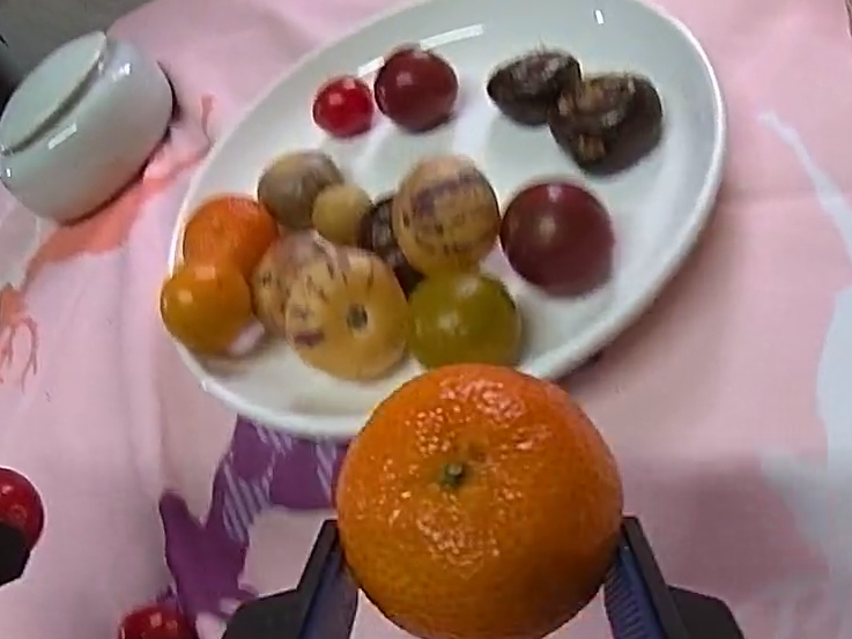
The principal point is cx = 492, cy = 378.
Give three numbers, x, y, z, in cm: the position of the white jar relative to the camera, with axes x right, y down, z forward. Answer: (-25.4, -15.4, 38.2)
